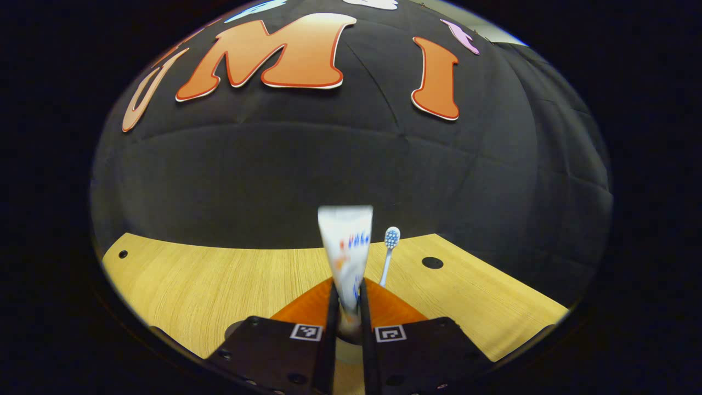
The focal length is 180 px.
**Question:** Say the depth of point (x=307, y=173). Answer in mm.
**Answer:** 349 mm

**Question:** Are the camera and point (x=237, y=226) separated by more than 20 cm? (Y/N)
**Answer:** Y

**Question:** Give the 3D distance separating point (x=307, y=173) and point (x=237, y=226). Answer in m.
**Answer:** 0.226 m

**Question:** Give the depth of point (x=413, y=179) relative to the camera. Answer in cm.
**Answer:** 42.6 cm

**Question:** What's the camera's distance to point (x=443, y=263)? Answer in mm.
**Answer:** 393 mm

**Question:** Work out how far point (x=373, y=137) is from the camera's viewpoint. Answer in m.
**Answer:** 0.352 m

